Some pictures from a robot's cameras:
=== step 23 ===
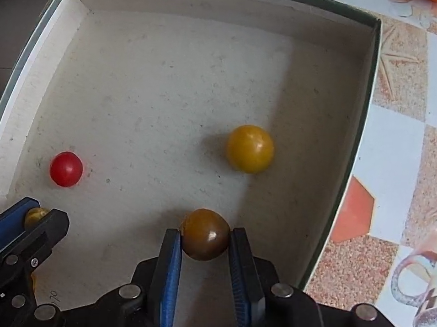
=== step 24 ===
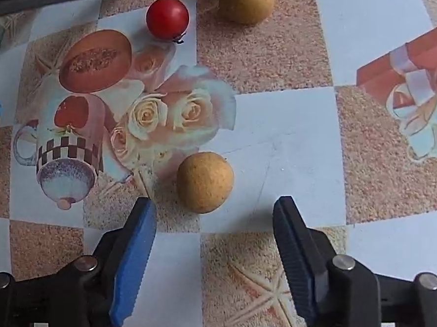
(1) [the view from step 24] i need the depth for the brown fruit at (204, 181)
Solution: 116 millimeters
